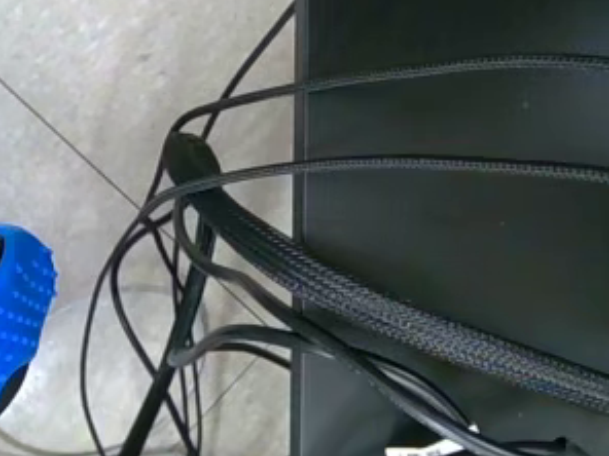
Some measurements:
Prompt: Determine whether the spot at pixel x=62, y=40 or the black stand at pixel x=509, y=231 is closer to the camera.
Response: the black stand at pixel x=509, y=231

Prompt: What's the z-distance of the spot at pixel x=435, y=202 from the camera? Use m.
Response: 0.309 meters

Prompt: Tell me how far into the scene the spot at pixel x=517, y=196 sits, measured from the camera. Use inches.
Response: 12.4 inches

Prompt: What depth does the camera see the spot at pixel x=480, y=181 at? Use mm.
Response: 311 millimeters

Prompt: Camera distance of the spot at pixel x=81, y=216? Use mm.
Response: 773 millimeters

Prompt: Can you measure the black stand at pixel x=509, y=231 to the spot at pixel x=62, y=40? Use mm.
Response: 570 millimeters

